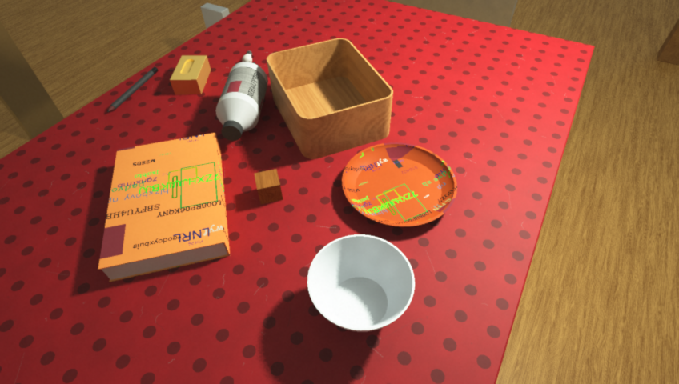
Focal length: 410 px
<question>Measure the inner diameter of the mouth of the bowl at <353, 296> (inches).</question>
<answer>approx. 4.3 inches</answer>
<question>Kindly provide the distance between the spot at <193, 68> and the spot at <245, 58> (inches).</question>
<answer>approx. 4.1 inches</answer>
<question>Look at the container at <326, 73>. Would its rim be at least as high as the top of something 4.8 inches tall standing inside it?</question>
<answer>no</answer>
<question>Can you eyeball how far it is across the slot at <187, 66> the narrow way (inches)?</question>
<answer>approx. 0.7 inches</answer>
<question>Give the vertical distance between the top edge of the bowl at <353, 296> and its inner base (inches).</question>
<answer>approx. 2.1 inches</answer>
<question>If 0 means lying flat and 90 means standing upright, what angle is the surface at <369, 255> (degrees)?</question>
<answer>approx. 67 degrees</answer>
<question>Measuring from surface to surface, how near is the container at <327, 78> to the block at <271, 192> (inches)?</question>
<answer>approx. 2.6 inches</answer>
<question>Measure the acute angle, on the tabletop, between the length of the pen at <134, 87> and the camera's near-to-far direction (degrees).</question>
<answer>approx. 19 degrees</answer>
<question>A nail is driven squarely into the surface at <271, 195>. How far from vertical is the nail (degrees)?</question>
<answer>approx. 90 degrees</answer>
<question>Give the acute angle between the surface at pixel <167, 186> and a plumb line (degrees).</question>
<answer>approx. 90 degrees</answer>
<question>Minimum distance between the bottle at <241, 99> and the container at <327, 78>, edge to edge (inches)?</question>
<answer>approx. 0.2 inches</answer>
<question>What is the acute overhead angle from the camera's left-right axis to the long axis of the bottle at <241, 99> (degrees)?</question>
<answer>approx. 88 degrees</answer>
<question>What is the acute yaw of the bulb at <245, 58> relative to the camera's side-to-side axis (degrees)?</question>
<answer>approx. 88 degrees</answer>
